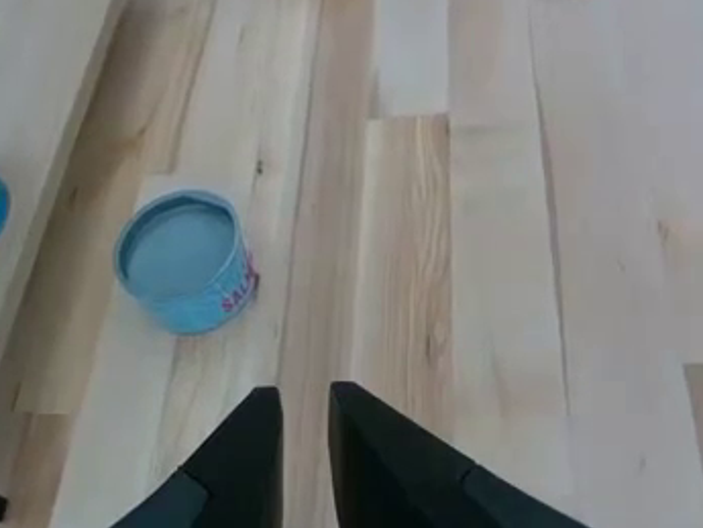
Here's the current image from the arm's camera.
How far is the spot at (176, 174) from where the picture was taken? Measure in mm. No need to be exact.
roughly 383 millimetres

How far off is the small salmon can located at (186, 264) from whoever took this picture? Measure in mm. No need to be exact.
roughly 315 millimetres

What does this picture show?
A small blue can with pinkish lettering sits on a light wooden surface, with the dark fingers of a gripper at the bottom and part of another blue object at the left edge.

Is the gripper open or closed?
The gripper is slightly open, with a gap between its fingers.

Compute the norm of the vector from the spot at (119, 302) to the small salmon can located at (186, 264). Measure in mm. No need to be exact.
roughly 54 millimetres

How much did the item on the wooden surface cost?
I can't tell its price from the photo.

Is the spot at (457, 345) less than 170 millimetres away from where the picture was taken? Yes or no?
no

